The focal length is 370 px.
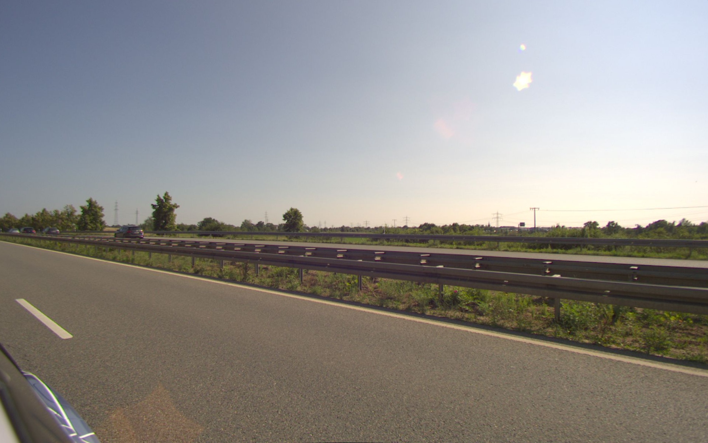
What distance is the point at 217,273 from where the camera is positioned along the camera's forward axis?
11.9 meters

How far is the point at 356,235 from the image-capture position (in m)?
27.3

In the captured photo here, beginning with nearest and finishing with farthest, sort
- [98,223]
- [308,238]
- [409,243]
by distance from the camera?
1. [409,243]
2. [308,238]
3. [98,223]

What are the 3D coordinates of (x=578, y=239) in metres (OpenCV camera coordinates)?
(11.28, 0.92, 18.04)

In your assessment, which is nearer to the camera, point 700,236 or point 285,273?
point 285,273

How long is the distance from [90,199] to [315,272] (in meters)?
85.7

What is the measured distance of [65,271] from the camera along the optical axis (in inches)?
496

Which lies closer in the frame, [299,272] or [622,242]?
[299,272]

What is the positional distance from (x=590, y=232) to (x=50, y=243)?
1520 inches

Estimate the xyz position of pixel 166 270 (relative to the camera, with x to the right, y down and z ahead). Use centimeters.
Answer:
(-650, 174, 1314)

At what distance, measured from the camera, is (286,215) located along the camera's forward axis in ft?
126

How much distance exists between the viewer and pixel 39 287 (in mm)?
9177

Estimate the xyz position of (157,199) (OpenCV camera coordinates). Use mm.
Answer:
(-30022, -3088, 57859)

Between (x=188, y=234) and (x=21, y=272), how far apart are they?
33.4 metres

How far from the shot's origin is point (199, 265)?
13.7 metres

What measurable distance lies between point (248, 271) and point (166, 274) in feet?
8.72

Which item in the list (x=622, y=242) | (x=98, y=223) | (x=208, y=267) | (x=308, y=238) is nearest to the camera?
(x=208, y=267)

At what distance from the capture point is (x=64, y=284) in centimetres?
959

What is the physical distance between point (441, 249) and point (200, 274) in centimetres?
1482

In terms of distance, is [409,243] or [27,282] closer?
[27,282]

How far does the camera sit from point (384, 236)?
102 feet

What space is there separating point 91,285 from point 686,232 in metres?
27.3

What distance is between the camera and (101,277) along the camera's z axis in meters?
11.0
